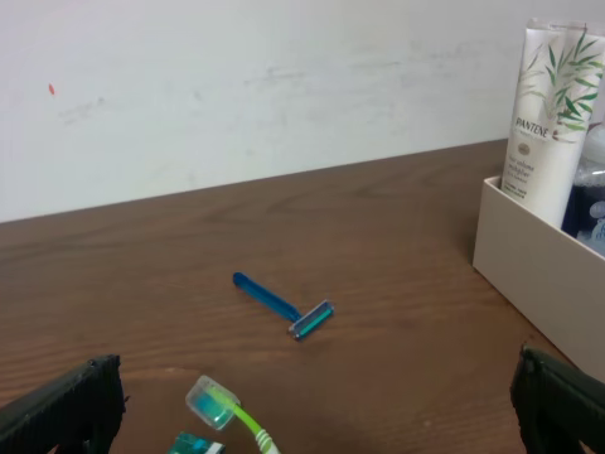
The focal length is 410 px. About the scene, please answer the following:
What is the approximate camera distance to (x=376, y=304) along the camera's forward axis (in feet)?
1.179

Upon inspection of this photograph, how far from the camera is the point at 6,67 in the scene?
19.33 inches

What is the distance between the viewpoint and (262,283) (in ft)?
1.324

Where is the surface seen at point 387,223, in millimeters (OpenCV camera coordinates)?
(99, -4, 472)

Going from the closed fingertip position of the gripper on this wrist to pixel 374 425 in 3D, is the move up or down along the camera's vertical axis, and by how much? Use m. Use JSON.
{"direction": "down", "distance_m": 0.095}

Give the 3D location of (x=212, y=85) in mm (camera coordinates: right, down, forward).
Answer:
(-118, -187, 540)

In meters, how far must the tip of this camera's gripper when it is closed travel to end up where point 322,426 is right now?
0.197

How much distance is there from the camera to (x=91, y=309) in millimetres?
396

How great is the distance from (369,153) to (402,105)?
0.084 m

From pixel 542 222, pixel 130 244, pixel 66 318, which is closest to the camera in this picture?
pixel 542 222

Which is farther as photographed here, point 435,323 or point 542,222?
point 435,323

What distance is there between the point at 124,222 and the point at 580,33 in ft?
1.695

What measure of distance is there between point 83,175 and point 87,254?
0.144 m

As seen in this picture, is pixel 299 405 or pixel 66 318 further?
pixel 66 318

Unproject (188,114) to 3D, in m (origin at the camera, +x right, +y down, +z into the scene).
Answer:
(-0.153, -0.152, 0.553)

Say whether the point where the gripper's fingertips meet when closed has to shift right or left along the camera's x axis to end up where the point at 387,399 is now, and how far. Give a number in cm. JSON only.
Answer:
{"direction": "right", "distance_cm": 5.8}

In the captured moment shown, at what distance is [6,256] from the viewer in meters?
0.502

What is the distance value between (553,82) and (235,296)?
1.010 ft

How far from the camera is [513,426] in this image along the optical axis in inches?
3.27

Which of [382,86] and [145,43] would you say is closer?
[145,43]

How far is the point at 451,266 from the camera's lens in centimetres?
39.3

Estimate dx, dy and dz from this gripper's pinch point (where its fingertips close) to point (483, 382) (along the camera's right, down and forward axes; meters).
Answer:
(0.125, 0.074, 0.185)

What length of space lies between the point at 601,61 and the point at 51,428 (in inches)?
12.35

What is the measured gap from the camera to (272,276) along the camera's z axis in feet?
1.345

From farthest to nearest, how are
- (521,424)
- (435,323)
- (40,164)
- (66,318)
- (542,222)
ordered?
(40,164) > (66,318) > (435,323) > (542,222) > (521,424)

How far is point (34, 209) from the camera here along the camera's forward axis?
58.3cm

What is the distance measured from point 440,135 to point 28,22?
562 mm
